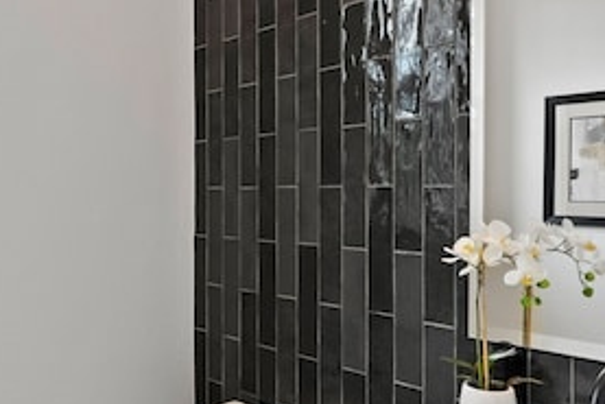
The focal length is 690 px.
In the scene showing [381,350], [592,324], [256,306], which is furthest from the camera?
[256,306]

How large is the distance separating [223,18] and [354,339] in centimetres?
99

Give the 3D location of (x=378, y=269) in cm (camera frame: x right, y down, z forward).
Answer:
(16, 15, 162)

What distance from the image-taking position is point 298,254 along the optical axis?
5.92 feet

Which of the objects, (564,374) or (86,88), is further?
(86,88)

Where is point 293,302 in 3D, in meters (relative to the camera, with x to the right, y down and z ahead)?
(-0.03, 0.26, 1.82)

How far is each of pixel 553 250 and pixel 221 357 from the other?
1.01 metres

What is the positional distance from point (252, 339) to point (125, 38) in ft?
3.07

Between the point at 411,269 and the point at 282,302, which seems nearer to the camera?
the point at 411,269

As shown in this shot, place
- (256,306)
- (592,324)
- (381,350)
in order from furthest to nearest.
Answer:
(256,306)
(381,350)
(592,324)

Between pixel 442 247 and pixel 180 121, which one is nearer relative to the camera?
pixel 442 247

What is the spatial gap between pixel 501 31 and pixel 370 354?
75cm

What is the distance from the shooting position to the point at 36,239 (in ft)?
5.64

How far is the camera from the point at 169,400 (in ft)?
6.75

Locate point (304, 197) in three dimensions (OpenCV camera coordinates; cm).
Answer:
(0, -1, 178)

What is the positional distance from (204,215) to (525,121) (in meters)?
0.99

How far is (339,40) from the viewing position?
1.70 meters

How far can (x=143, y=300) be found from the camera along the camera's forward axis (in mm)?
1983

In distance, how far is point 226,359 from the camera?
202 centimetres

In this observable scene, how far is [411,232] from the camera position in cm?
157

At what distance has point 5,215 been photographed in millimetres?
1656

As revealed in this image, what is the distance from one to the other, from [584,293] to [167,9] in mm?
1353

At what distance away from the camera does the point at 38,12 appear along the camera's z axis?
5.62 ft
